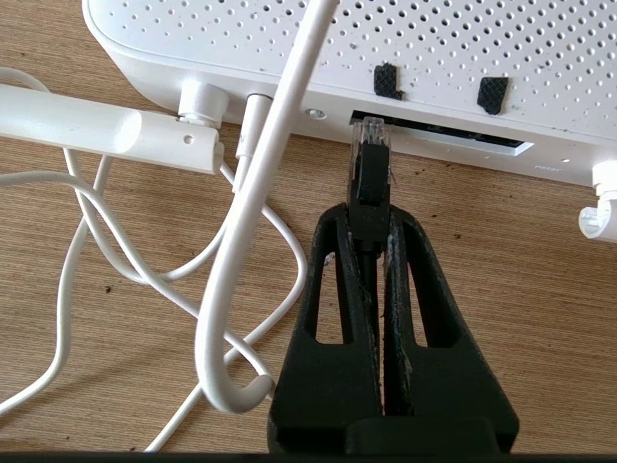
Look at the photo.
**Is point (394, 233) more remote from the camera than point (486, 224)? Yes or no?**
No

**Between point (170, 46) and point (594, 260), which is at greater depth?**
Point (594, 260)

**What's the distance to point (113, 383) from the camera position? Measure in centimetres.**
14.7 cm

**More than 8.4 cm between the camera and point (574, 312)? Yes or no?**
Yes

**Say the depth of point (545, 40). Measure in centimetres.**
12.5 cm

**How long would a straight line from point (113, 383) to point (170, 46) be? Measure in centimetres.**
11.3 cm

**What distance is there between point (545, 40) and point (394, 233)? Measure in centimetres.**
7.9 cm

